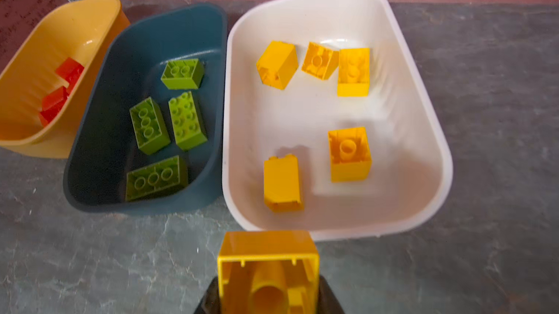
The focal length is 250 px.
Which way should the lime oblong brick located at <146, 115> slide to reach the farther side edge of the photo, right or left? right
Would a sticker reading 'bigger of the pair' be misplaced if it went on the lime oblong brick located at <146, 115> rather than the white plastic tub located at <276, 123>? yes
